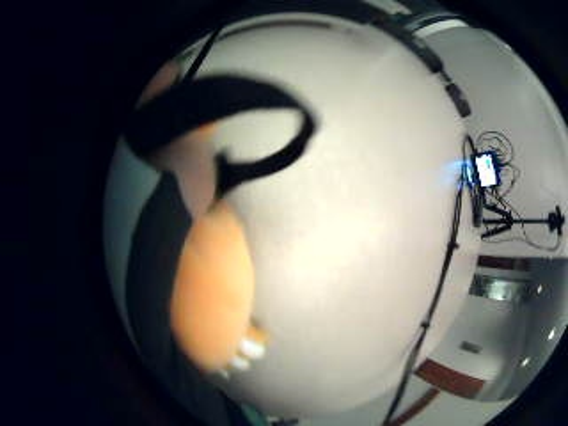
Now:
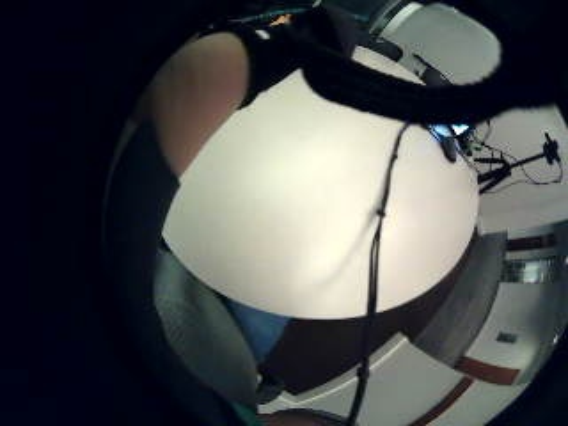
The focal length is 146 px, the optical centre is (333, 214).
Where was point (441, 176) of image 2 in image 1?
[470, 251]
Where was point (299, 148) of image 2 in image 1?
[376, 285]
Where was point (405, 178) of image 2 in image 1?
[453, 275]
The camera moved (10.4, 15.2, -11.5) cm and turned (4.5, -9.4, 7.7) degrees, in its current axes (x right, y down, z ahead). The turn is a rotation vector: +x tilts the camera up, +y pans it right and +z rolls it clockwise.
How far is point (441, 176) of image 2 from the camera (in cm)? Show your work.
Match in image 1: (470, 251)
Lens distortion: too large to triangulate
Estimated depth ≈ 28.8 cm
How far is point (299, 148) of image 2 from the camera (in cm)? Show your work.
Match in image 1: (376, 285)
Lens distortion: too large to triangulate
Estimated depth ≈ 19.9 cm
